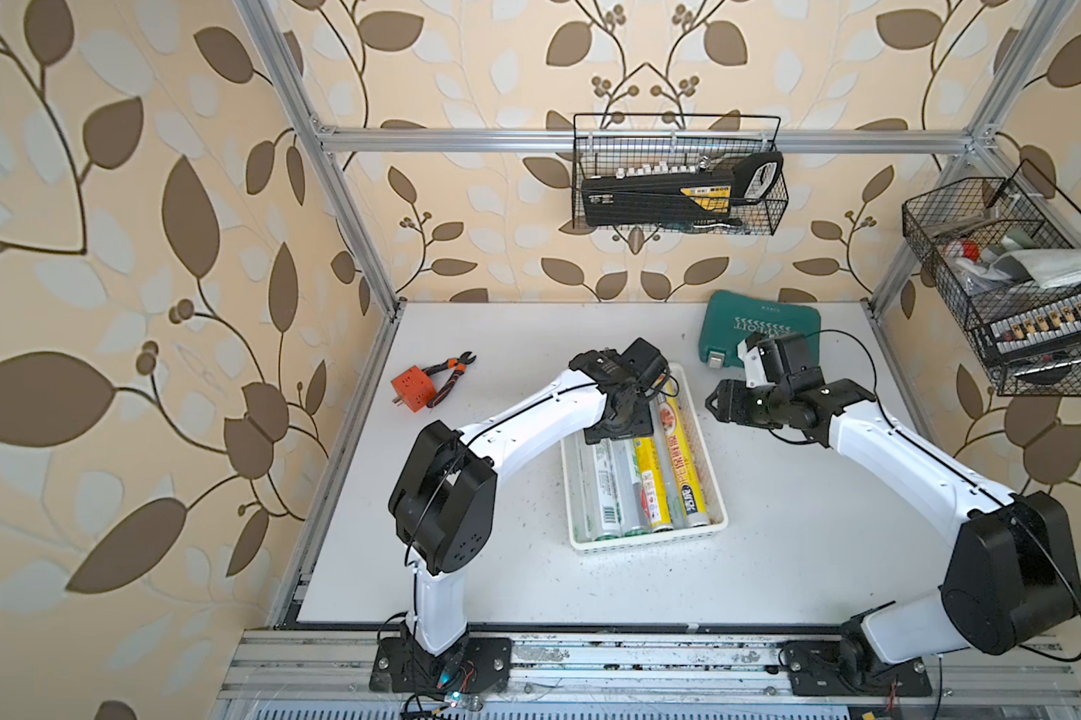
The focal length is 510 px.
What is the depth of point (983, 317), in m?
0.733
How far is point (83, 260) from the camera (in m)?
0.546
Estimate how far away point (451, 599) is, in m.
0.595
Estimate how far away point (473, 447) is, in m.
0.497
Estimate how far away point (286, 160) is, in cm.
88.8
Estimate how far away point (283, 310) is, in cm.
88.0
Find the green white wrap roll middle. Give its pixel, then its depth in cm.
(583, 501), 87.2 cm
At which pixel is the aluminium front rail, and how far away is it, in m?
(261, 668), 0.763 m
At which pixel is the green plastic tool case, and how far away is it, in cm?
(727, 319), 115.5 cm
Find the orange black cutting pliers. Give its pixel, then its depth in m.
(458, 365), 1.102 m
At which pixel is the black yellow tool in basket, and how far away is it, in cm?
(709, 191), 82.3 cm
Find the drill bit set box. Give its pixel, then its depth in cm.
(1072, 318), 66.8 cm
